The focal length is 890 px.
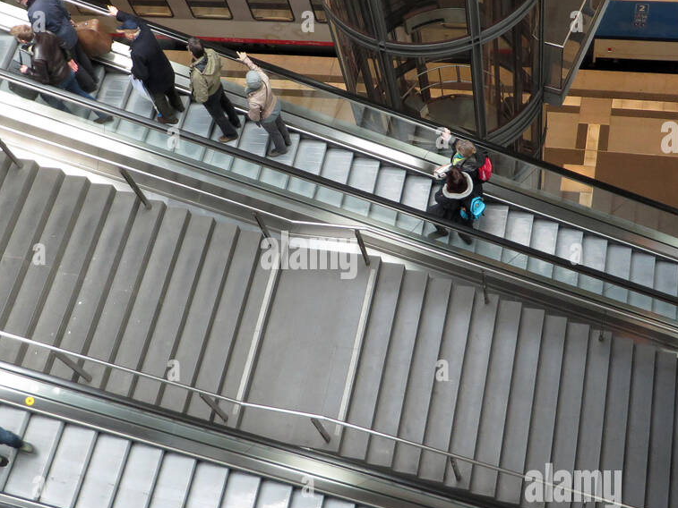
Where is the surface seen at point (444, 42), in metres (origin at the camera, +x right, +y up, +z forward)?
(1.47, 2.94, 12.64)

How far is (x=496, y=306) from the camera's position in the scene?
10857 mm

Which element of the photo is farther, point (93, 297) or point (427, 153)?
point (427, 153)

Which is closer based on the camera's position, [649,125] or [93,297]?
[93,297]

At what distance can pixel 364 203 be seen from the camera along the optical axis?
1034 centimetres

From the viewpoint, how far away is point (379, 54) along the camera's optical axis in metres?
13.0

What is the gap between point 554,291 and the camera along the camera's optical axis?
1090cm

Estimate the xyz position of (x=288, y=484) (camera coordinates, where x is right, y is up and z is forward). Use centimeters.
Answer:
(-51, -235, 896)

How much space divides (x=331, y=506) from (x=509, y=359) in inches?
115

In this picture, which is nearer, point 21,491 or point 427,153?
point 21,491

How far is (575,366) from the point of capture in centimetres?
1098

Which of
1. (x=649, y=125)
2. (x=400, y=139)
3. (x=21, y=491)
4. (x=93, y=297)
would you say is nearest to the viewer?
(x=21, y=491)

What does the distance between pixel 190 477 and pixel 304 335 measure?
2205mm

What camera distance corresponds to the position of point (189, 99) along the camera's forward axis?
11.1 meters

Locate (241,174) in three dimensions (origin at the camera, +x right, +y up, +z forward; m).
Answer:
(-1.13, 0.92, 10.35)

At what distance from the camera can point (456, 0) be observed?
40.5ft

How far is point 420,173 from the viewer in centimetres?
1177

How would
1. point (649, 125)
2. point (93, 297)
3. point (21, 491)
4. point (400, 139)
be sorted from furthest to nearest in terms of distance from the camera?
point (649, 125) > point (400, 139) > point (93, 297) > point (21, 491)

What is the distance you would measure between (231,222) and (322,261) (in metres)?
1.19

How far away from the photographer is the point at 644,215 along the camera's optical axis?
12035 millimetres

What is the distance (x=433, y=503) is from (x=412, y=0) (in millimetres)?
6834

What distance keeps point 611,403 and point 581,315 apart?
3.73ft

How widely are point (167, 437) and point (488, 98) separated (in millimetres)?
7672
